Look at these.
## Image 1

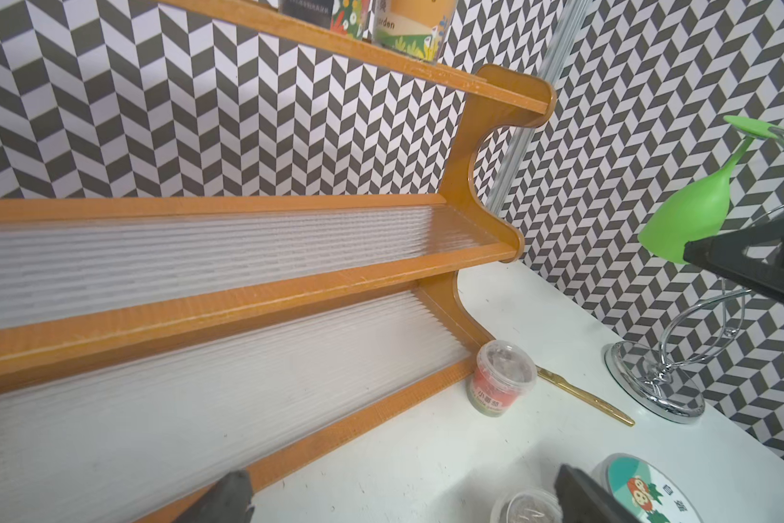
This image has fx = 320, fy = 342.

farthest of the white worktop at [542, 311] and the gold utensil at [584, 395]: The white worktop
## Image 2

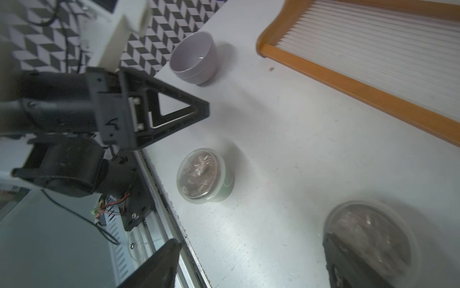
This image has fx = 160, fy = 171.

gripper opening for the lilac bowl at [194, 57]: 10.5 centimetres
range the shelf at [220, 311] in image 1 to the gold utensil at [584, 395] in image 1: 48.2 centimetres
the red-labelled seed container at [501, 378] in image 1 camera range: 35.3 centimetres
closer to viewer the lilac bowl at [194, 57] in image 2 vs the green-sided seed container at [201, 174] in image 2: The green-sided seed container
